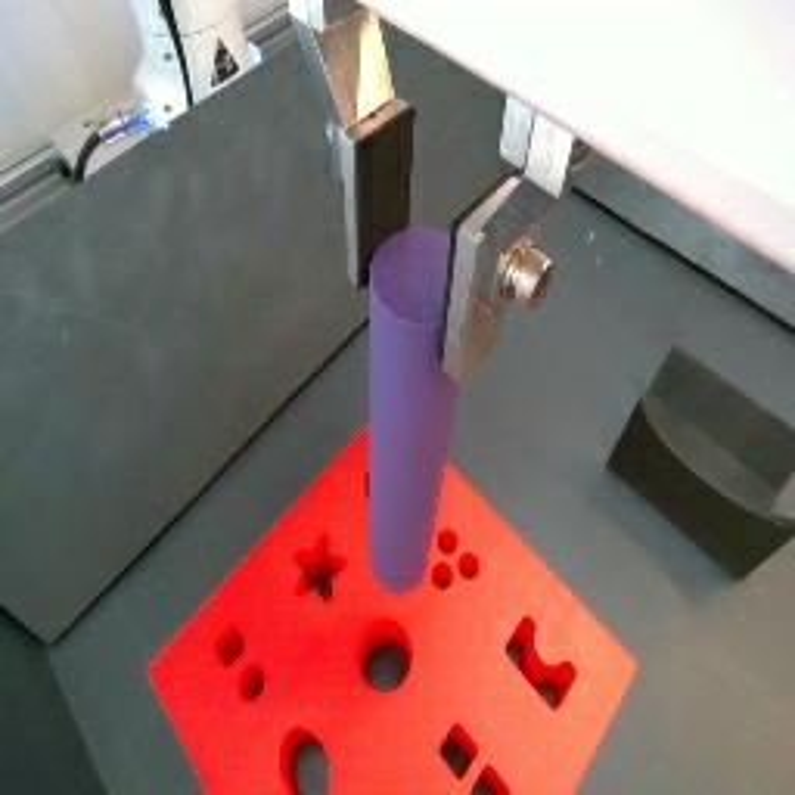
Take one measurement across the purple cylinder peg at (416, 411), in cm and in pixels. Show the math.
Actual size ≈ 3.0 cm
Edge pixels: (371, 411), (451, 411)
Size in the image = 451 - 371 = 80 px
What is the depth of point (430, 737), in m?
0.297
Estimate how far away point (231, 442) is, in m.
0.445
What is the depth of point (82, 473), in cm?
37.7
